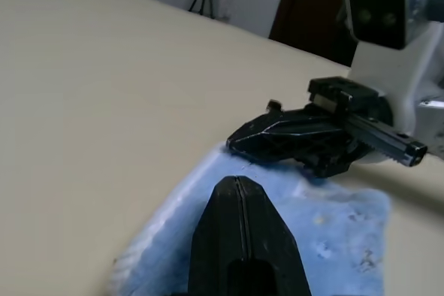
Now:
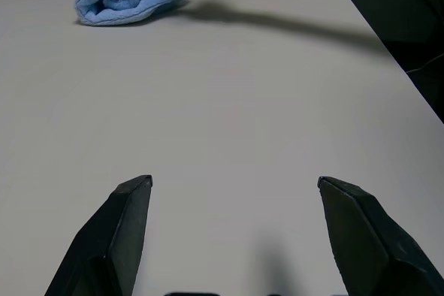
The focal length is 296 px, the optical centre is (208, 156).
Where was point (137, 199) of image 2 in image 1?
on the gripper
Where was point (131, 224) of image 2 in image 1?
on the gripper
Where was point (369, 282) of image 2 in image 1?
on the gripper
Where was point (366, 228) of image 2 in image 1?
on the gripper
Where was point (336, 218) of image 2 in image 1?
on the gripper
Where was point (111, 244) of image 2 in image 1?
on the gripper
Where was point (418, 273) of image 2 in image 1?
on the gripper
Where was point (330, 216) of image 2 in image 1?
on the gripper
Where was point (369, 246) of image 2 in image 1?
on the gripper
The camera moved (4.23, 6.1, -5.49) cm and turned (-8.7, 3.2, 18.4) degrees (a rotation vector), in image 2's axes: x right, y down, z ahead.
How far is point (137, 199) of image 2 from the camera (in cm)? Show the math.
Same point in image 1: it moves with the camera, so can't triangulate
Estimated depth ≈ 10.0 cm
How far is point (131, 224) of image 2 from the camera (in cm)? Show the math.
Same point in image 1: it moves with the camera, so can't triangulate
Estimated depth ≈ 9.0 cm
